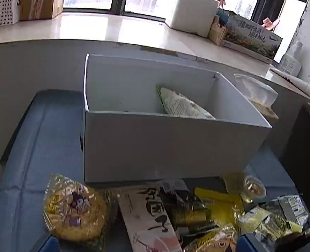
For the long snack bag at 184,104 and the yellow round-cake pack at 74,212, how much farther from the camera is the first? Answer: 18.6 cm
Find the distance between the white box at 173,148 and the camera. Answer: 29.0 cm
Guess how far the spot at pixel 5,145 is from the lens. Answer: 53.6 cm
